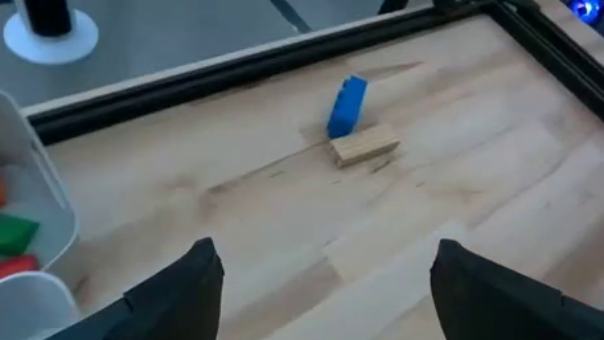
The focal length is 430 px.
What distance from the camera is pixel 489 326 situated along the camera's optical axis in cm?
8.0

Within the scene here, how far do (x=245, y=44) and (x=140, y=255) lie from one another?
1527 millimetres

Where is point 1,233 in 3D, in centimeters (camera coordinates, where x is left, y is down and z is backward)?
(20.5, 4.3, -28.0)

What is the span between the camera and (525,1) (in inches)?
26.62

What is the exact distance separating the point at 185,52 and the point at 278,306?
1.47 m

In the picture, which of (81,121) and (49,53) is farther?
(49,53)

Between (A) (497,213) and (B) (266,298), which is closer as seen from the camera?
(B) (266,298)

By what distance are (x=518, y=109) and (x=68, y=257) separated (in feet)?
1.75

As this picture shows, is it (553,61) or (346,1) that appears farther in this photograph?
(346,1)

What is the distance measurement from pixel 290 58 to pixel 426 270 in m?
0.26

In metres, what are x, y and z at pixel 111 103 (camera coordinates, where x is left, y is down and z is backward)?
(0.169, -0.058, -0.374)

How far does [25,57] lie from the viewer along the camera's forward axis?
138.1cm

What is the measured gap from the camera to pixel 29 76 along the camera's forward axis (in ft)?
4.52

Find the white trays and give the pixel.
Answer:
[44,179]

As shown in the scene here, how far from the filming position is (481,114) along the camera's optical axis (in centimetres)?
53.0

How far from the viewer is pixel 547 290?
7.7 cm

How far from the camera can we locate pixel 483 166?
0.48 metres

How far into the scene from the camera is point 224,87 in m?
0.43
